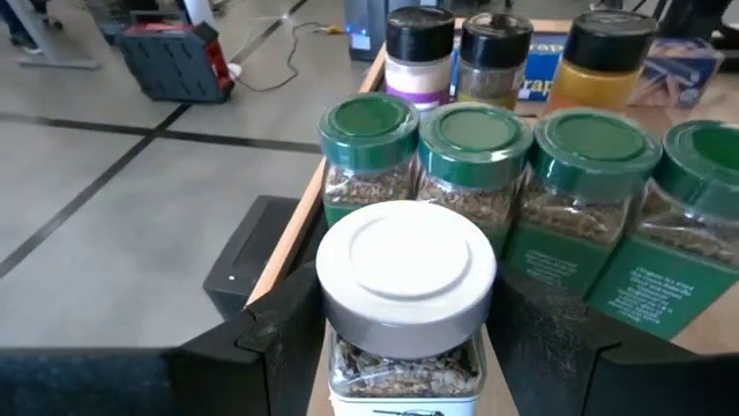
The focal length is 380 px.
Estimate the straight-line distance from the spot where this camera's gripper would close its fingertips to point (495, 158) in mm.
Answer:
55

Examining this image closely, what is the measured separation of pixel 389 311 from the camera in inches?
3.13

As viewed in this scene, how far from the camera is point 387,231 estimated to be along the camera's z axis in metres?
0.097

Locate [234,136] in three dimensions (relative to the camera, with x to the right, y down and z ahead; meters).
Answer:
(-0.691, -0.376, 1.885)

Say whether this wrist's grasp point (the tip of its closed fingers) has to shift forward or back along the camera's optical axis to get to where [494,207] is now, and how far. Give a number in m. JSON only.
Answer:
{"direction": "forward", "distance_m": 0.030}

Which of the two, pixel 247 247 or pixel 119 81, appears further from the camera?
pixel 119 81

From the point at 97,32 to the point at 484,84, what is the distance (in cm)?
391.0

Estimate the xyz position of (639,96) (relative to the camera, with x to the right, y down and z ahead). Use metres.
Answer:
(0.307, -0.132, 0.424)

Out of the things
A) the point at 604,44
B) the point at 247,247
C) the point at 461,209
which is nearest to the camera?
the point at 461,209

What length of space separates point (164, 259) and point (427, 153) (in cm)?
142.9

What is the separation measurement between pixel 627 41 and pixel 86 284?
158.1 cm

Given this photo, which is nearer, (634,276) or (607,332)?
(607,332)

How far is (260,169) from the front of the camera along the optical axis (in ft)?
5.501

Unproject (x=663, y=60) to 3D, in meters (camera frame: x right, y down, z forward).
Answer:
(0.312, -0.162, 0.396)

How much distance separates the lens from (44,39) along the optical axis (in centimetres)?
267.0

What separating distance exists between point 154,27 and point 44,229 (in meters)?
1.239

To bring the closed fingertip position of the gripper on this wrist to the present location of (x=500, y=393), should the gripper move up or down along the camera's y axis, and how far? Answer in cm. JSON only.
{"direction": "down", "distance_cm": 7.5}

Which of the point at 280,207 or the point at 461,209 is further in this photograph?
the point at 280,207

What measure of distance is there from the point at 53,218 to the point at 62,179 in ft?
0.914

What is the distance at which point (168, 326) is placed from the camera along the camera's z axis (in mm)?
1138

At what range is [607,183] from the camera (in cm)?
12.5

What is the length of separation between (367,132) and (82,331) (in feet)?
4.580

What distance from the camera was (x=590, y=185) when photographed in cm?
12.7

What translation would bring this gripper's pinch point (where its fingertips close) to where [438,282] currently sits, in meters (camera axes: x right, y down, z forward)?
(0.005, -0.003, -0.025)

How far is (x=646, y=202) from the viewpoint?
13.7 cm

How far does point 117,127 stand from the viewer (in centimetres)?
201.6

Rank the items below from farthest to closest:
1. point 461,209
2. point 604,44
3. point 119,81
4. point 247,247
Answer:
point 119,81, point 247,247, point 604,44, point 461,209
